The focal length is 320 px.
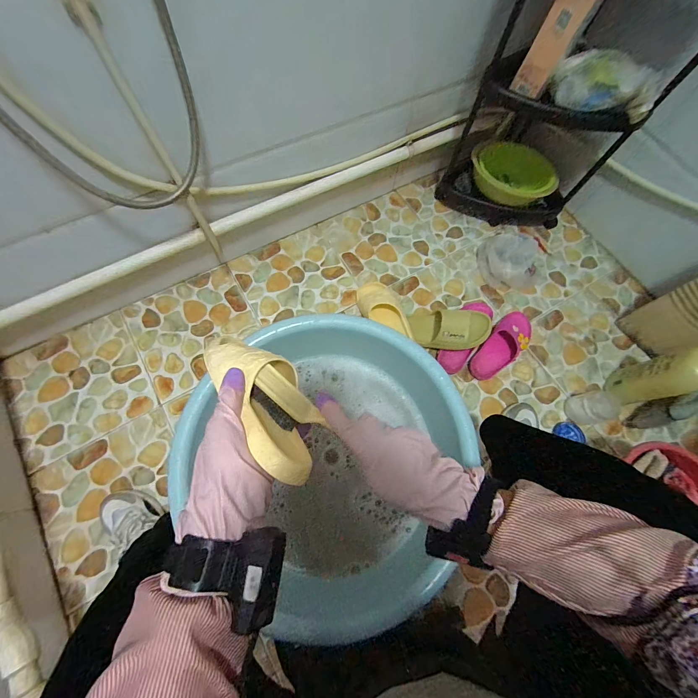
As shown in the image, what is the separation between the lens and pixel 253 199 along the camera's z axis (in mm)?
787

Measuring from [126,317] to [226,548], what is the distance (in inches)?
31.60

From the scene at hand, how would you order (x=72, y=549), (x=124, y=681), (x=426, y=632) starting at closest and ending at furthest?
(x=124, y=681) → (x=426, y=632) → (x=72, y=549)

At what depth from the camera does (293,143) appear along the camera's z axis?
76.5 centimetres

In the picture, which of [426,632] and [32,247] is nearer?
[426,632]

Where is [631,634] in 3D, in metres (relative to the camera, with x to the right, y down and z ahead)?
(0.213, 0.216, 0.239)

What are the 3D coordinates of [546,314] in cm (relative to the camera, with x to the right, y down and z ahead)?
(55.8, -9.8, 89.2)

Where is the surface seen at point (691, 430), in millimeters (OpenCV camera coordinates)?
(817, 195, 754)

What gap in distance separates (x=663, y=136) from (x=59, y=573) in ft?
5.405

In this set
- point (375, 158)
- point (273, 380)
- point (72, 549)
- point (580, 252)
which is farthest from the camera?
point (580, 252)

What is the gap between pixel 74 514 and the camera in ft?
2.279

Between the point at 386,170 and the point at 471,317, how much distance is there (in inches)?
20.21

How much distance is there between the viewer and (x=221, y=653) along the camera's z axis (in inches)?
9.57

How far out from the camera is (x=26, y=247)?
1.978ft

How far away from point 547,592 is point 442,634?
246mm

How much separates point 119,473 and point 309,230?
802 millimetres

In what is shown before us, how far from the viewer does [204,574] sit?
251 millimetres

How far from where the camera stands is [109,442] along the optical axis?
0.743 m

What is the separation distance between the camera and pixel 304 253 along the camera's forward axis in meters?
0.942

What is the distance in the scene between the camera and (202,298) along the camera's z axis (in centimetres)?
87.5

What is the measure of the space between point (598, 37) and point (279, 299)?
0.896 meters

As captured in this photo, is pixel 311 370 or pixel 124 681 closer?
pixel 124 681

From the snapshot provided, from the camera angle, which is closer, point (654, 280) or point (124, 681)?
point (124, 681)
